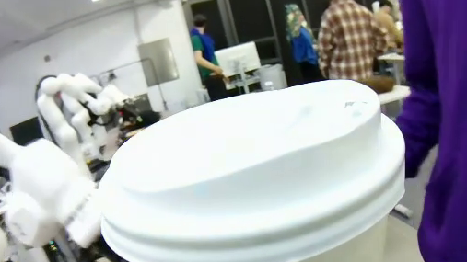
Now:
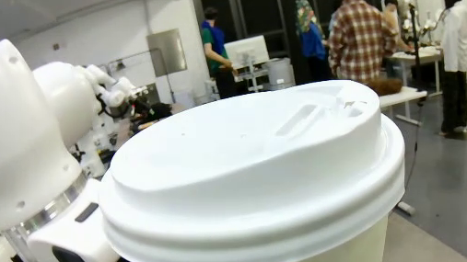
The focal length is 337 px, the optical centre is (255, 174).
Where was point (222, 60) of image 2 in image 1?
[213, 67]
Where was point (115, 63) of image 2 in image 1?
[106, 74]
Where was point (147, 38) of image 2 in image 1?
[138, 47]
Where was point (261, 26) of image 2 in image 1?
[252, 33]
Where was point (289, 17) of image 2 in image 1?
[280, 24]
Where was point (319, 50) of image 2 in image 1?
[310, 54]
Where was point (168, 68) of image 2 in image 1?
[159, 78]
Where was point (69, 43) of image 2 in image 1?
[60, 55]
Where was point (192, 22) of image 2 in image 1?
[182, 31]
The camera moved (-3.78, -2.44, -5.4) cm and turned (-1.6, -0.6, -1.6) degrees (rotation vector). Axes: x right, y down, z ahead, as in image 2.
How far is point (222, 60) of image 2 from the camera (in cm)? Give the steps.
Match in image 1: (213, 67)
Lens distortion: too large to triangulate
Depth ≈ 393.2 cm
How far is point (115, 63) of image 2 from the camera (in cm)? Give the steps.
Match in image 1: (106, 74)
Lens distortion: too large to triangulate
Depth ≈ 535.6 cm
